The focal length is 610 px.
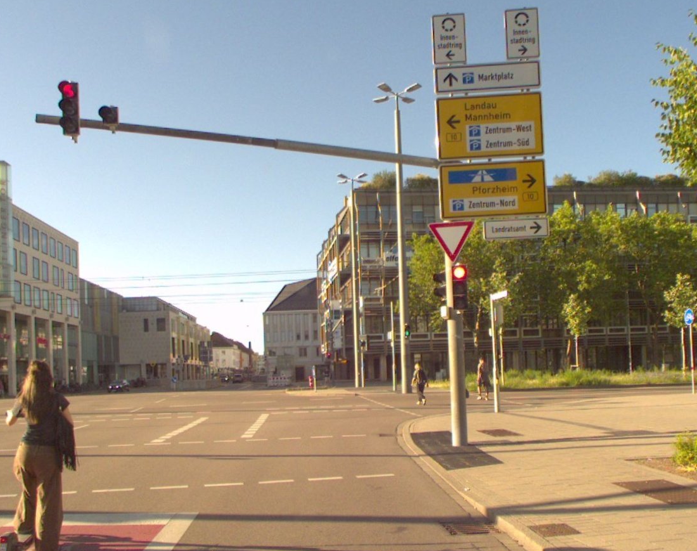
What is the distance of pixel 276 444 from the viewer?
11709 millimetres

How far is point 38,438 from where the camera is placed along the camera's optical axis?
483cm

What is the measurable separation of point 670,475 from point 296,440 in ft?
23.2

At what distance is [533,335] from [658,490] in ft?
211

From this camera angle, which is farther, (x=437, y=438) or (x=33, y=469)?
(x=437, y=438)

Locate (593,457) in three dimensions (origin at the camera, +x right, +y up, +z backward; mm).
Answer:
(3547, -2621, -8875)

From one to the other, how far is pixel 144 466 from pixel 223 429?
19.0 ft

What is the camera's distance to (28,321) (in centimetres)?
6969

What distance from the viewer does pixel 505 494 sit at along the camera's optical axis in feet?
22.2

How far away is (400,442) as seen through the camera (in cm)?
1182

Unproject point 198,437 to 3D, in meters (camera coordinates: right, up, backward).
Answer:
(-3.35, -3.52, -13.08)

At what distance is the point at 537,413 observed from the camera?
17.3m

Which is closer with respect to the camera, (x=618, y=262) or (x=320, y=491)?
(x=320, y=491)

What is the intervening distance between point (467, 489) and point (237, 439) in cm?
650

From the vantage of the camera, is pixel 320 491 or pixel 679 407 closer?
pixel 320 491

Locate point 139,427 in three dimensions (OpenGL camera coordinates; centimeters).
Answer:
(-573, -408, -1611)

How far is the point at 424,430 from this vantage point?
13.7m

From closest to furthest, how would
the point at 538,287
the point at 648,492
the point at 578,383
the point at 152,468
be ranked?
the point at 648,492
the point at 152,468
the point at 578,383
the point at 538,287

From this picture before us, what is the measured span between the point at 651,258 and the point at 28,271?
7064 centimetres

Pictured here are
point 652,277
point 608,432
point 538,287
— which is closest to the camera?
point 608,432

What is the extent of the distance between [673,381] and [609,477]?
2727 centimetres

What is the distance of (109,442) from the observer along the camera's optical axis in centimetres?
1234

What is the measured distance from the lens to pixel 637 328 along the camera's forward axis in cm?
7131
